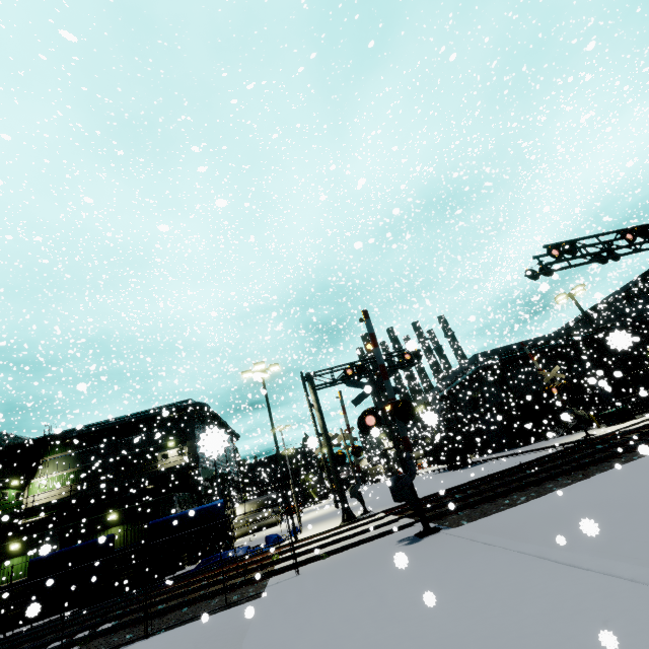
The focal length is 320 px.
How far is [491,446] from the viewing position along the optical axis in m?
41.1

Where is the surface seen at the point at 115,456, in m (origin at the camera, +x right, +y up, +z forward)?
(-21.60, -13.65, 33.47)

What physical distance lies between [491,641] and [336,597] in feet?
12.8

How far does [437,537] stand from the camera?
8531mm

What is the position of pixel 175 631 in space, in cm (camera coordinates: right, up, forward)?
(-384, -793, 839)

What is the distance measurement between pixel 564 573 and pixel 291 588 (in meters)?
6.44

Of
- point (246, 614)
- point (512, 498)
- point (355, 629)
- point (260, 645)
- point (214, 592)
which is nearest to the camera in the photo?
point (246, 614)

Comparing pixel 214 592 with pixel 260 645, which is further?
pixel 214 592

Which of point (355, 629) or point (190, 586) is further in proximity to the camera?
point (190, 586)

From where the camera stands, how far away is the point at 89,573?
16281 mm

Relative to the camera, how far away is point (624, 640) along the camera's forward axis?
113 inches

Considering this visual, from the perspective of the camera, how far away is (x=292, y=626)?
5730mm

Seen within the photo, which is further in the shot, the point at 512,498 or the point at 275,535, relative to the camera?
the point at 275,535

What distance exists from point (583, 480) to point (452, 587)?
9140 mm

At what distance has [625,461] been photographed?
11.7m

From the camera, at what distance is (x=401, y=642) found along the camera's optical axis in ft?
13.2

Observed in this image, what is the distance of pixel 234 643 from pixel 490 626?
20.6 feet

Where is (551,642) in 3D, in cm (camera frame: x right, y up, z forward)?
(222, -311, 317)

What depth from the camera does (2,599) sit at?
2208cm

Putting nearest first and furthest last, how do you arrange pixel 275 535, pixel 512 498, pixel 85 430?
pixel 512 498, pixel 275 535, pixel 85 430

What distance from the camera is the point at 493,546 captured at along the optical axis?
255 inches

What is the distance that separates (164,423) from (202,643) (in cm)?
3188

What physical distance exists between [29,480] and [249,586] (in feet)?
117
